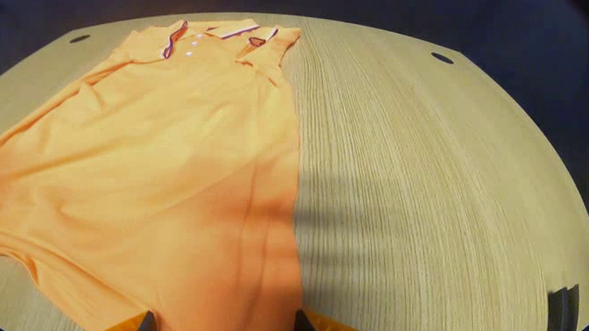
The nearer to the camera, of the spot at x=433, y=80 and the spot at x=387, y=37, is the spot at x=433, y=80.
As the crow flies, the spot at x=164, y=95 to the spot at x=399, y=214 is 260 millimetres.
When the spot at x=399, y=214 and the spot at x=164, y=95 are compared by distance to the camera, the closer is the spot at x=399, y=214.
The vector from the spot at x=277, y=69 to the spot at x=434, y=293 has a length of 302 millimetres.
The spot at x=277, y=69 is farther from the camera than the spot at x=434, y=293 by 180 millimetres.
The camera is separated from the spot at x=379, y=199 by 202 millimetres.
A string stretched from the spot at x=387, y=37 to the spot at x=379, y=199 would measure 545 millimetres.
